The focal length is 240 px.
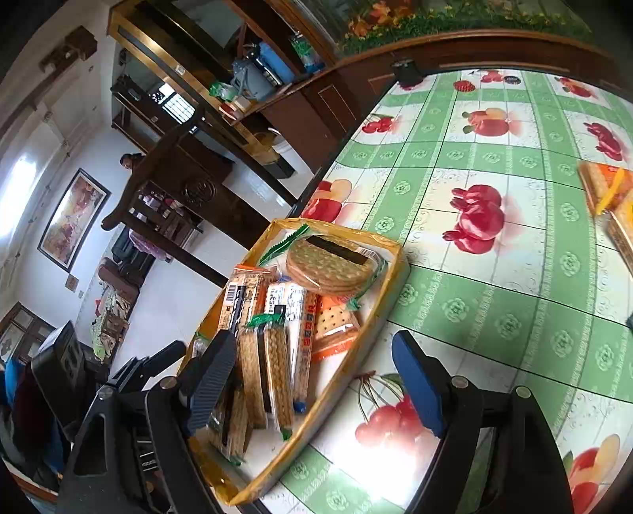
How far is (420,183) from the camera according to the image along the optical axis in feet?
0.83

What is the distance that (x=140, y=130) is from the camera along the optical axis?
3.07 meters

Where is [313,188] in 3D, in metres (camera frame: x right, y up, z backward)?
(-0.001, 0.116, -0.348)

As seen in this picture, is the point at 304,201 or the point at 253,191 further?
the point at 253,191

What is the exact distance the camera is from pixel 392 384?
0.564ft

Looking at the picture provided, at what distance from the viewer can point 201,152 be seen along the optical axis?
3027mm

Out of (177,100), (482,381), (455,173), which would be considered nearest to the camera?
(482,381)

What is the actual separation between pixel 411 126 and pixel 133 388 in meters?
0.49

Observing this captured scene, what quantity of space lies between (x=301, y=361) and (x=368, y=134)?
363 millimetres

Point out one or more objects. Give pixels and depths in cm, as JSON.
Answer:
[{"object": "round cracker pack", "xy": [330, 265], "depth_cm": 19.5}]

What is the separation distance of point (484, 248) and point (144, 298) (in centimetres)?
407.8

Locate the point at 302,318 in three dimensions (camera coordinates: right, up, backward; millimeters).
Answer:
(-10, -43, -201)

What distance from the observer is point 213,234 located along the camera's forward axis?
2474 millimetres

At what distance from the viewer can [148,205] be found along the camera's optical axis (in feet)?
7.42

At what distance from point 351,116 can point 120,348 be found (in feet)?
15.07

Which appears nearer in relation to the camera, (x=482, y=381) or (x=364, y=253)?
(x=482, y=381)

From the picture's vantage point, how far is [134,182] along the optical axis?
46.4cm

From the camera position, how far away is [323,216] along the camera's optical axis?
1.053 ft
